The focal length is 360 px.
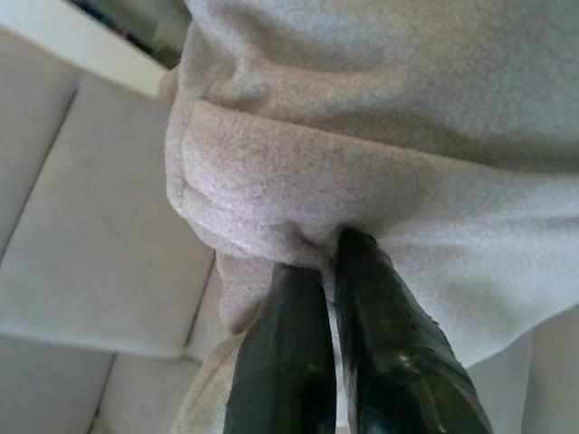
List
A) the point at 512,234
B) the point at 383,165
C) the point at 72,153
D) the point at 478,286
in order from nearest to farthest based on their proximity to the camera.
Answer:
1. the point at 383,165
2. the point at 512,234
3. the point at 478,286
4. the point at 72,153

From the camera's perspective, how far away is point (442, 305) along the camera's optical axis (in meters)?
0.120

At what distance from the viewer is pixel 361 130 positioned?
0.076 m

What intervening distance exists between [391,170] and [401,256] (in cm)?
3.4

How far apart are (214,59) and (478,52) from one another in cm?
5.4

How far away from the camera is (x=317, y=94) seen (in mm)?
74

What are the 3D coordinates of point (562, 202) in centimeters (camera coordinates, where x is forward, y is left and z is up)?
(8.8, -6.6, 0.5)

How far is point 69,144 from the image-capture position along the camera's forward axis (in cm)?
79.9

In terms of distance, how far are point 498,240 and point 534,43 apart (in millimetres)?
50

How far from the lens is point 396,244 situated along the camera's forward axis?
91 millimetres

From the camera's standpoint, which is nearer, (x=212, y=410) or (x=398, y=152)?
(x=398, y=152)

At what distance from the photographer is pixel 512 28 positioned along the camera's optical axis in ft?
0.215

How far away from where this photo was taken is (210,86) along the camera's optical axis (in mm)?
82

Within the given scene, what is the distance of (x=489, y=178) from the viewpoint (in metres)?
0.077

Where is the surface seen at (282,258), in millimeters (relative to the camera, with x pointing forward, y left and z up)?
(77, 1, -8)

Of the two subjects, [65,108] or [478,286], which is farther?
[65,108]

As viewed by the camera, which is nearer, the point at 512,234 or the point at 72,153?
the point at 512,234

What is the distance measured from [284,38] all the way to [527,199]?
6.6cm

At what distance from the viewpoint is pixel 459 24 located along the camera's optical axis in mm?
66

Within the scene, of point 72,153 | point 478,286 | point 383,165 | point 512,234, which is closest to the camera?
point 383,165

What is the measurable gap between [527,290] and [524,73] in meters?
0.089

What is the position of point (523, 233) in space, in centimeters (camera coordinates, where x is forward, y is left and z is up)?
(9.8, -6.3, -0.3)
